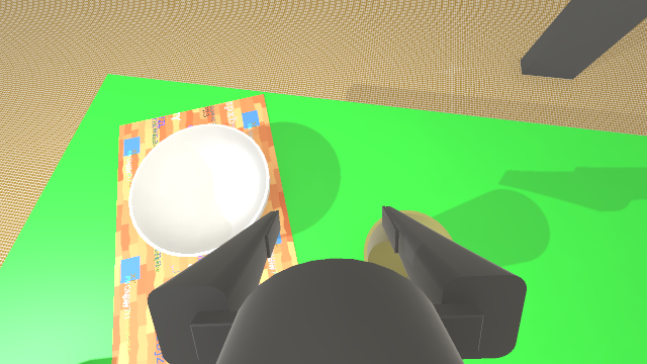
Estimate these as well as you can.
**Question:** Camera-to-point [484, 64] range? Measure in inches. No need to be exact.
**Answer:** 47

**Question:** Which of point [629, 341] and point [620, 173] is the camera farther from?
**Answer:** point [620, 173]

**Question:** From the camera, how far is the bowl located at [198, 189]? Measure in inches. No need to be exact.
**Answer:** 14

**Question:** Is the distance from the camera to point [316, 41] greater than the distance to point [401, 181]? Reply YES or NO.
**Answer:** YES

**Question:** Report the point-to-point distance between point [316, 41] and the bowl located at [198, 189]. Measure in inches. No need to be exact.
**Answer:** 45

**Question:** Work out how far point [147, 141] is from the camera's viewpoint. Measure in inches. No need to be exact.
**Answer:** 16

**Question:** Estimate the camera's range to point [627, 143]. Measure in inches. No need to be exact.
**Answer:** 15

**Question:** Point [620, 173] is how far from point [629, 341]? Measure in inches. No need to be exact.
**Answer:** 8

